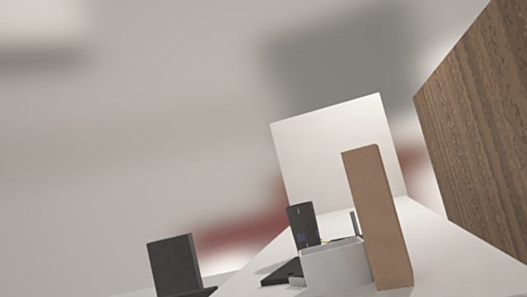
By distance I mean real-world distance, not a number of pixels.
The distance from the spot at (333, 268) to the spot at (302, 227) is 0.362 m.
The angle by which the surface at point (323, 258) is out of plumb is 0°.
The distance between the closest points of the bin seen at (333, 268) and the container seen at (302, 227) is 0.286 m.
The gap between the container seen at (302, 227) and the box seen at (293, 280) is 0.250 m.
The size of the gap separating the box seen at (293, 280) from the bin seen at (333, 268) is 0.006 m.
